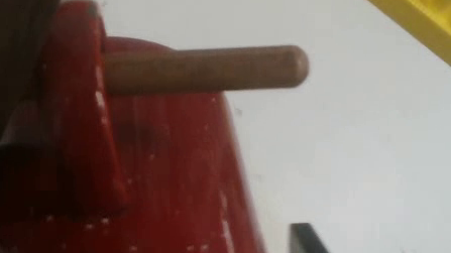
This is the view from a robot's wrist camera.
**Going to the red mug after the wooden peg, would the gripper head left or right?**
left

**If the image were rotated a full 360 degrees, which side would the red mug be on, left or right?**
left

**Would a line sliding down from the top of the photo reach the wooden peg before the red mug?**
yes

**If you pan a magnifier downward starting at the photo's top edge, which of the red mug or the wooden peg does it pass over first?**
the wooden peg

